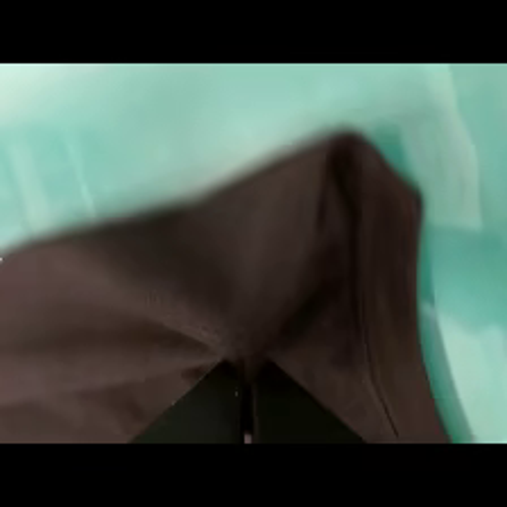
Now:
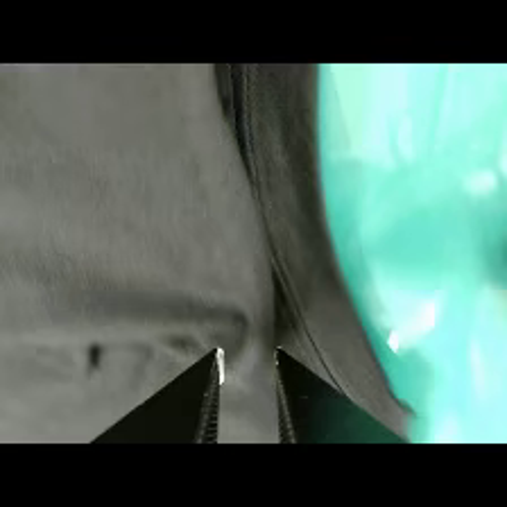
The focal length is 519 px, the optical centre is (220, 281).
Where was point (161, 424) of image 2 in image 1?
on the gripper
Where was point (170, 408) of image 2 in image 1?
on the gripper
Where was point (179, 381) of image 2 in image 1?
on the gripper
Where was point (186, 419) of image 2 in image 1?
on the gripper
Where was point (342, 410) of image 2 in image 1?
on the gripper
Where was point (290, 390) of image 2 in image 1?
on the gripper
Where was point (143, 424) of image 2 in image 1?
on the gripper
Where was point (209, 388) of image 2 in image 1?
on the gripper
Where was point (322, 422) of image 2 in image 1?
on the gripper
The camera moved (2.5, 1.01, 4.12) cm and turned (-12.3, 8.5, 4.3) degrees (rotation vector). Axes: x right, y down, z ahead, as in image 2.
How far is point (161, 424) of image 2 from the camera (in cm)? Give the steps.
In image 1: it moves with the camera, so can't triangulate
Estimated depth ≈ 11.2 cm
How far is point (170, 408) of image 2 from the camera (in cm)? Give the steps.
In image 1: it moves with the camera, so can't triangulate
Estimated depth ≈ 12.0 cm
